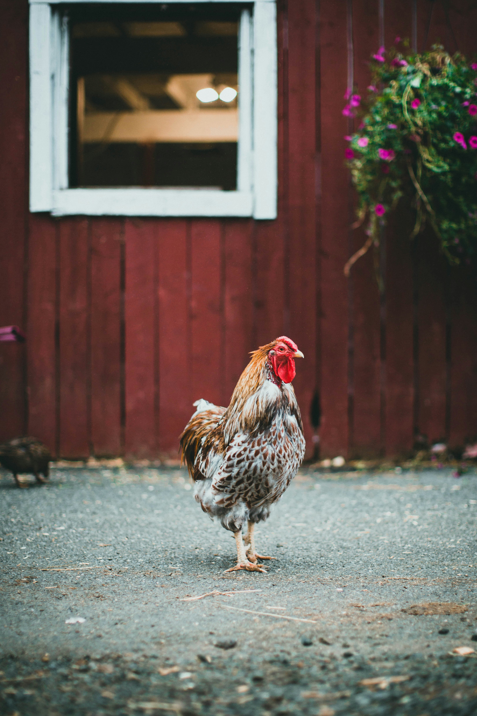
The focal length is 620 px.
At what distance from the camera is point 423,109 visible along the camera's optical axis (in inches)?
168

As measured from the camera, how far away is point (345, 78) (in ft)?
16.3

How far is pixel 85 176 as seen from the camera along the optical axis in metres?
5.29

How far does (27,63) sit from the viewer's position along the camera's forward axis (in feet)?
16.5

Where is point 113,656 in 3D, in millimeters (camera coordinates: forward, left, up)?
(1889, 380, -903)

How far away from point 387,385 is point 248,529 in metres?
2.51

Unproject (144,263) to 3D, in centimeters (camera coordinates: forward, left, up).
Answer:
(502, 76, 76)

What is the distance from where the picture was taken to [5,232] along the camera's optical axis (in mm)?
5059

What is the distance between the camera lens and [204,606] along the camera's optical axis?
229 cm

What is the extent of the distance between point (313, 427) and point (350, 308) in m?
1.01

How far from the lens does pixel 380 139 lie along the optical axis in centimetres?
440

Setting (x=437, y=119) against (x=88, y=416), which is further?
(x=88, y=416)

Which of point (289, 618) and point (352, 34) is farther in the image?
point (352, 34)

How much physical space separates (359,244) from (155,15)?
2541 mm

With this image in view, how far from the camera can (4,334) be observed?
4452 millimetres

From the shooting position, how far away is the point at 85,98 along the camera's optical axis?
5.29 metres

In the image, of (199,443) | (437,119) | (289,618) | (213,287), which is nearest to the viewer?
(289,618)

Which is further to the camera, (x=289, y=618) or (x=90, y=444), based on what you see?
(x=90, y=444)

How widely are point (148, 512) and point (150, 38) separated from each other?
3.95m

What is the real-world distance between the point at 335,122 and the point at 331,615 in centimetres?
399

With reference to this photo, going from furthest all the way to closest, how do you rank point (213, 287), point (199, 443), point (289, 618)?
point (213, 287), point (199, 443), point (289, 618)

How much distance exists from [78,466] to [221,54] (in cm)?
360

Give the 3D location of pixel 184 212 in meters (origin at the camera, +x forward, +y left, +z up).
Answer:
(4.94, 0.43, 1.16)
